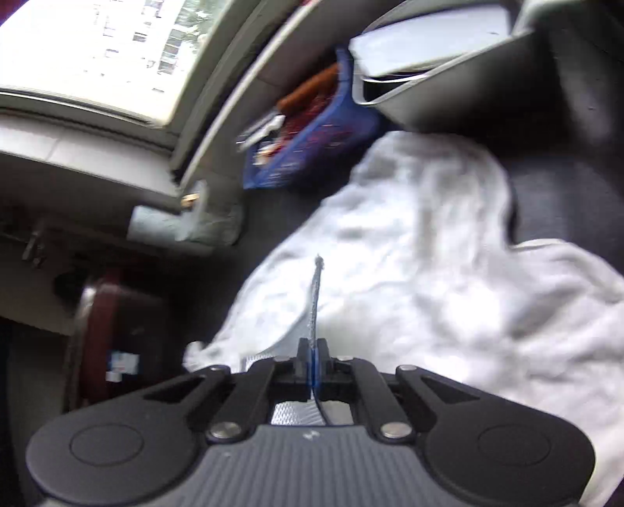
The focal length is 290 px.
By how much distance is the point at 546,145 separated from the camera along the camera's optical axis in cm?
10.6

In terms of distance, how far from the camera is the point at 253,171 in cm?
30.1

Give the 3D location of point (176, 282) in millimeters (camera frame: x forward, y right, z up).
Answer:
(637, -327, -20)

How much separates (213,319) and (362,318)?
0.34 metres

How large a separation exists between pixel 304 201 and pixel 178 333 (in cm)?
47.1

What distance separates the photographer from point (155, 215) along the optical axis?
1.592 ft

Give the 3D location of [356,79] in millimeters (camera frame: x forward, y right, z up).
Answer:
(162, 29, 130)

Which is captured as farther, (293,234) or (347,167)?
(293,234)

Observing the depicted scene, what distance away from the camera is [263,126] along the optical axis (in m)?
0.30

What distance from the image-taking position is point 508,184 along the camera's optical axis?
125 millimetres

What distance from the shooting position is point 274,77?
0.827 feet

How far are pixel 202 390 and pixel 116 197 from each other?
56.4 cm

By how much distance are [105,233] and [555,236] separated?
775mm

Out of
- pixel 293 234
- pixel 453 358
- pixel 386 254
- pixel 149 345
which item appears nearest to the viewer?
pixel 453 358

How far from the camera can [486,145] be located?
13.7 centimetres

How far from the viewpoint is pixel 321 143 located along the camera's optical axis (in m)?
0.23

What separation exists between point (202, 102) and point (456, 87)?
355 mm

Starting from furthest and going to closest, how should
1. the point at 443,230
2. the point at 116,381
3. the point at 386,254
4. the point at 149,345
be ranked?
1. the point at 149,345
2. the point at 116,381
3. the point at 386,254
4. the point at 443,230

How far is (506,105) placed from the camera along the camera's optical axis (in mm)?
115

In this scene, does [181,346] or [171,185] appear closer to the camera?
[171,185]

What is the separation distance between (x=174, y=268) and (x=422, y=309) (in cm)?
63.5

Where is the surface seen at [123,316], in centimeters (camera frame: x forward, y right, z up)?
(51.5, -40.1, -9.1)

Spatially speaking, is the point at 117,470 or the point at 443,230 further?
the point at 443,230
